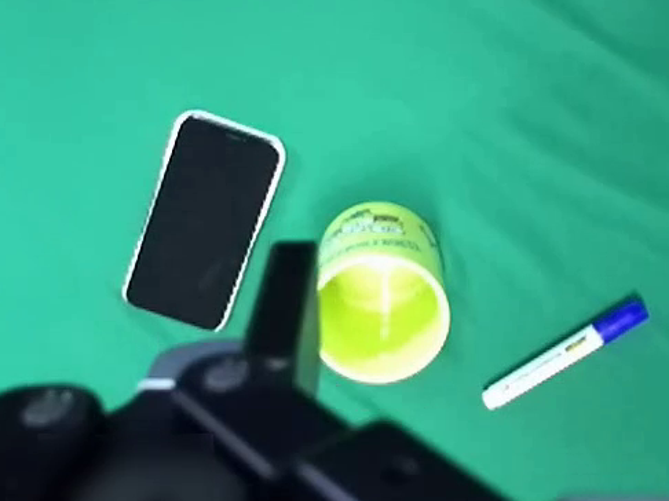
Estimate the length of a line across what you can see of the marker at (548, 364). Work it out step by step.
Physical span ≈ 13.5 cm
Edge pixels: (485, 405), (643, 305)
Span in the image = √((643 - 485)² + (405 - 305)²) = 187 px
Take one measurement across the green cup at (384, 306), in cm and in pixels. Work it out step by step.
Physical span ≈ 11.7 cm
Edge pixels: (384, 203), (384, 383)
Span in the image = 383 - 203 = 180 px
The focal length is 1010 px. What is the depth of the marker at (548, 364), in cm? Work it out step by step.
Distance from the camera = focal length × physical span / span in the image = 1010 × 13.5 / 187 = 72.9 cm
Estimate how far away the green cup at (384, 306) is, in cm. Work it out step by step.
Distance from the camera = focal length × physical span / span in the image = 1010 × 11.7 / 180 = 65.7 cm
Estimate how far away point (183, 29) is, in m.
0.650
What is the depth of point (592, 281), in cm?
71.2
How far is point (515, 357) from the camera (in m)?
0.729
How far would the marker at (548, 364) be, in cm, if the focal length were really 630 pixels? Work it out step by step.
Distance from the camera = focal length × physical span / span in the image = 630 × 13.5 / 187 = 45.5 cm
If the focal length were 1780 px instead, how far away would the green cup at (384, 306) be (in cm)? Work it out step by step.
Distance from the camera = focal length × physical span / span in the image = 1780 × 11.7 / 180 = 115.7 cm
